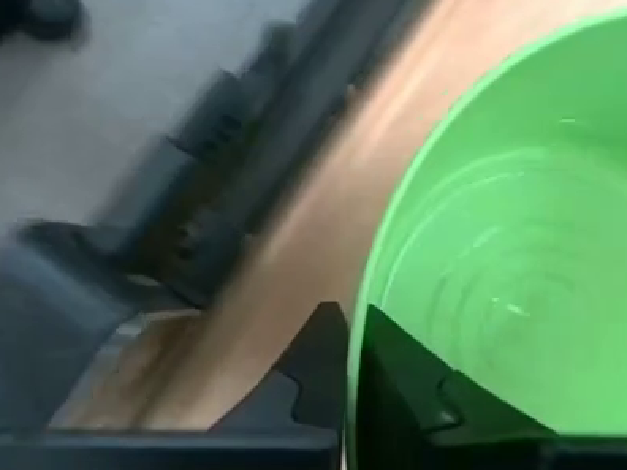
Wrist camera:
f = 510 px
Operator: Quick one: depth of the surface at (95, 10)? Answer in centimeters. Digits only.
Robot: 75.4
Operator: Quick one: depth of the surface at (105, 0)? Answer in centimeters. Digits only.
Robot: 75.6
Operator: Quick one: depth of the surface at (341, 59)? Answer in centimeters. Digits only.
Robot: 12.6
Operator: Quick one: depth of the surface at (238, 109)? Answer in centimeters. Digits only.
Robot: 12.1
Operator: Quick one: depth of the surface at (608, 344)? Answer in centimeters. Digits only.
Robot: 13.4
